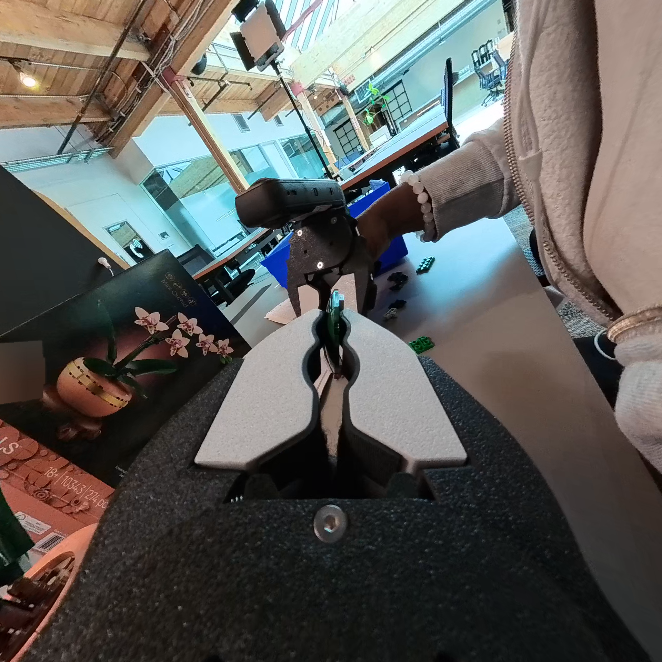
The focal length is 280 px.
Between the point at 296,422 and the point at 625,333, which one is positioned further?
the point at 625,333

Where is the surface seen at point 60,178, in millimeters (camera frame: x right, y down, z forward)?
(-3899, -2199, 4004)

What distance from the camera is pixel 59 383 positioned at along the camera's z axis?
0.822 feet

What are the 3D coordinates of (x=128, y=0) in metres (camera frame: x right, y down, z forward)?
(-2.255, -3.690, 3.098)

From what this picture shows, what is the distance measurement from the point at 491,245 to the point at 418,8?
688.1cm

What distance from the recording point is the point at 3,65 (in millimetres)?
2933

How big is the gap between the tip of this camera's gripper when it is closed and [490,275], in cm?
21.2

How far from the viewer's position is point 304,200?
0.215 m

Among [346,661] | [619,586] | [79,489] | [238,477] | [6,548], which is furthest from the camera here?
[79,489]

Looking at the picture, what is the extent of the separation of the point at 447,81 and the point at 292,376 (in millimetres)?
2313

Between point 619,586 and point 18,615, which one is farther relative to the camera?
point 18,615

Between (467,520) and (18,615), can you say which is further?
(18,615)

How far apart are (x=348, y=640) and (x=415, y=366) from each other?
2.60 inches

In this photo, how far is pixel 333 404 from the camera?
0.811 ft

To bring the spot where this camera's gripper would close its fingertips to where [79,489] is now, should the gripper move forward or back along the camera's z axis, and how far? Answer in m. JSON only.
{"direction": "forward", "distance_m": 0.099}

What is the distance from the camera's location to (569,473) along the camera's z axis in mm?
124

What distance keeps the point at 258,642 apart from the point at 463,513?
0.131 ft

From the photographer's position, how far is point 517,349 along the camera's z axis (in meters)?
0.191

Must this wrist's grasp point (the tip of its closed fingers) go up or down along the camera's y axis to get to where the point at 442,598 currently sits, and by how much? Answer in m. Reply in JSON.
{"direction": "down", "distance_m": 0.049}

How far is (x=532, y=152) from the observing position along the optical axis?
17.3cm

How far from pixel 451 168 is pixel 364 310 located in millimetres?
170

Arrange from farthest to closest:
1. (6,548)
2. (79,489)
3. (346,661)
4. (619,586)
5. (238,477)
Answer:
1. (79,489)
2. (6,548)
3. (619,586)
4. (238,477)
5. (346,661)

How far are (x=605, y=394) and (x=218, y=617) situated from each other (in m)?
0.190

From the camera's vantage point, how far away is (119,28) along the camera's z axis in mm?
3284

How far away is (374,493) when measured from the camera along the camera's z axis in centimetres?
16.3

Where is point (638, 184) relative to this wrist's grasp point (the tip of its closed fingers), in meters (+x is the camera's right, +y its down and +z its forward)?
(0.098, -0.038, -0.056)

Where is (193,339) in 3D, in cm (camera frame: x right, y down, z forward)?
(-18.2, 1.1, 37.0)
